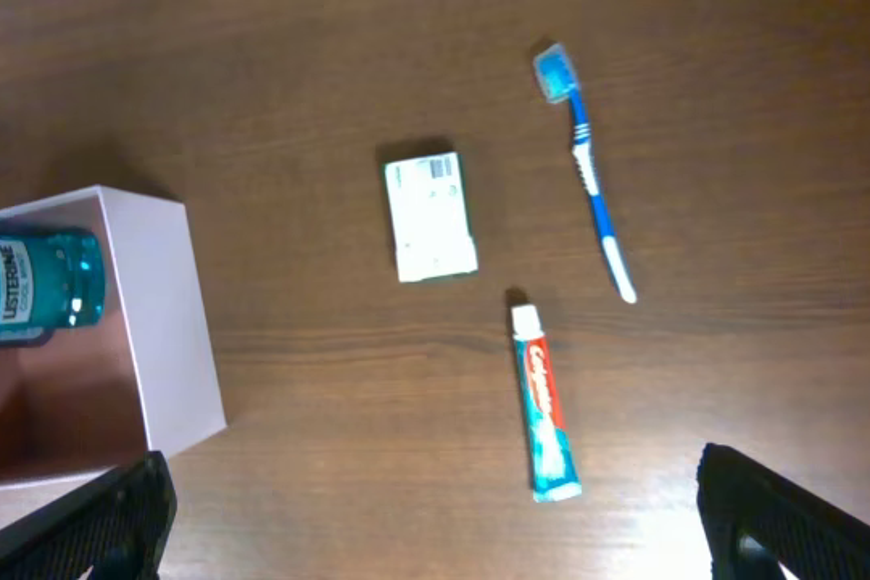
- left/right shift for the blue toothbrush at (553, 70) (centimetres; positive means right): 9.2
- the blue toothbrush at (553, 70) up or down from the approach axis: up
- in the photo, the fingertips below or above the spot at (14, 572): above
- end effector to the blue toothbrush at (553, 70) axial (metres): 0.334
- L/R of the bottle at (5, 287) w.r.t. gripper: left
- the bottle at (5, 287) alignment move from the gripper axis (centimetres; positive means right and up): (-28.4, -7.4)
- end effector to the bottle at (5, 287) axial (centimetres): 24.5
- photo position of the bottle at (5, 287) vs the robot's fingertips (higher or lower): higher
